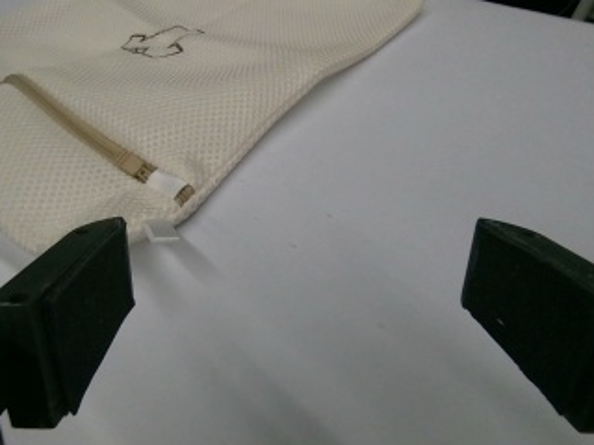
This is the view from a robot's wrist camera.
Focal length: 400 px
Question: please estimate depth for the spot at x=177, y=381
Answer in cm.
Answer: 15 centimeters

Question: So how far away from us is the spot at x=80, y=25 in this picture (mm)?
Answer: 333 millimeters

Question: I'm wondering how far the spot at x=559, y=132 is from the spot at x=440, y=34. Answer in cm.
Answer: 13 centimeters

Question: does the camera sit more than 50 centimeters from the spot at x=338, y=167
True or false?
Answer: False

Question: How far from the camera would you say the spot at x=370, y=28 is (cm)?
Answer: 33 centimeters

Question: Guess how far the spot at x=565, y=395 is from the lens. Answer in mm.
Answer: 78 millimeters

